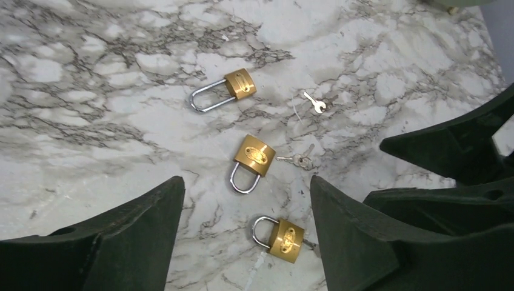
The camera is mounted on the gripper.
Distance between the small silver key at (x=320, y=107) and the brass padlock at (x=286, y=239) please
17 centimeters
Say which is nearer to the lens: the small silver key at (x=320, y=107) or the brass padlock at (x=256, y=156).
the brass padlock
